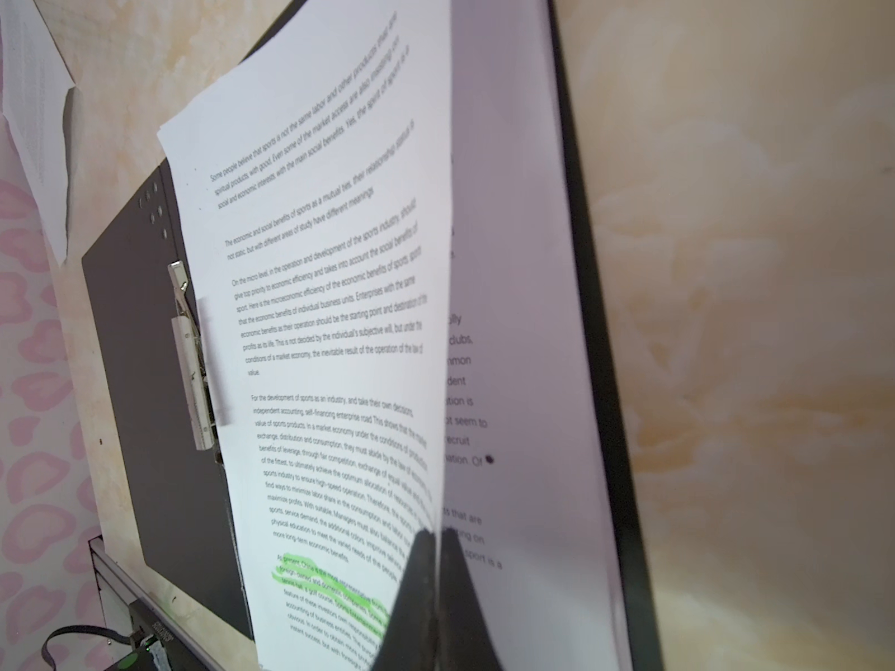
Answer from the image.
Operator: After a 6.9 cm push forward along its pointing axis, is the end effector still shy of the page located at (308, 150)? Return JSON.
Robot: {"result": true}
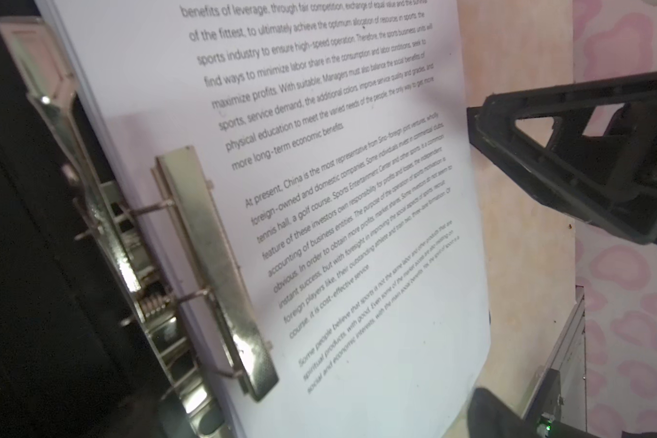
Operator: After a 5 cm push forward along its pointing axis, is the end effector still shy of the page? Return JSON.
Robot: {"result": true}
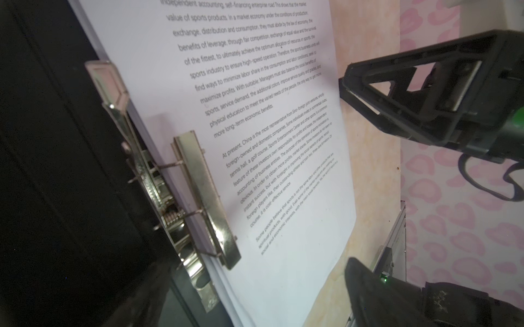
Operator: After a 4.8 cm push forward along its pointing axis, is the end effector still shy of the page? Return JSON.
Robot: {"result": true}
